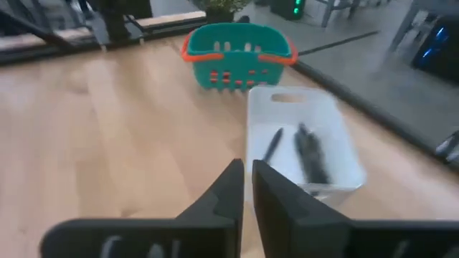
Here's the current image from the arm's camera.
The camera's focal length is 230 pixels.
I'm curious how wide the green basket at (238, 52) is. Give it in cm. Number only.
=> 23.9
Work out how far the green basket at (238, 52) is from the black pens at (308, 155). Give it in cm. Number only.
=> 23.1
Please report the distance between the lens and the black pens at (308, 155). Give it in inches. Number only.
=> 15.4
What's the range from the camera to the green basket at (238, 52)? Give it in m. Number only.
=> 0.447
